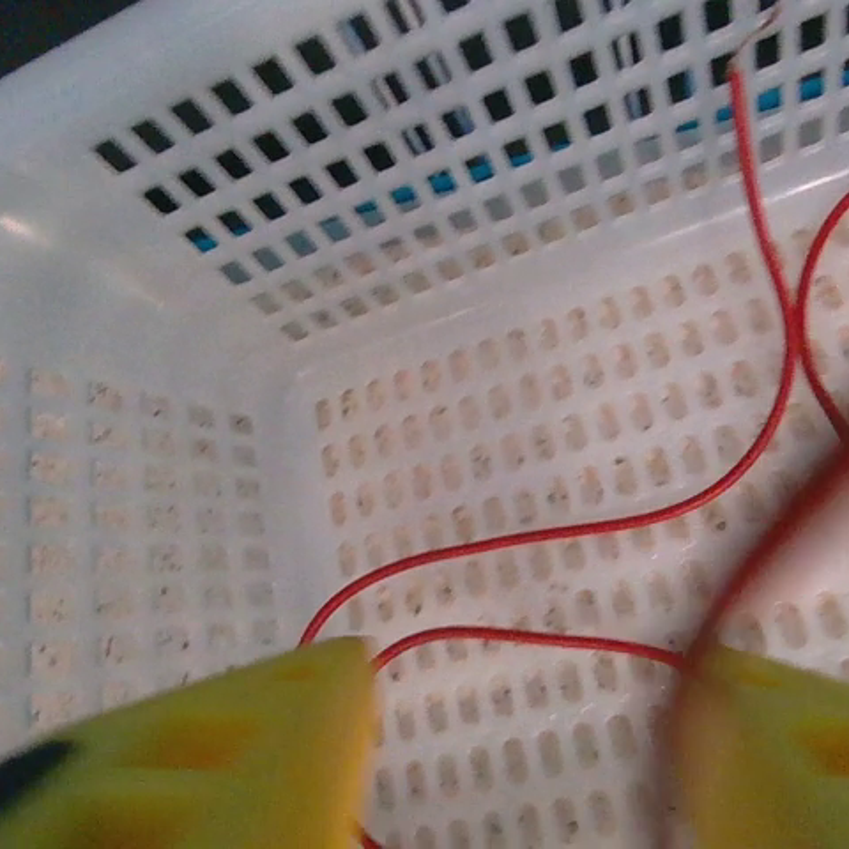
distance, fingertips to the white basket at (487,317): 0.127m
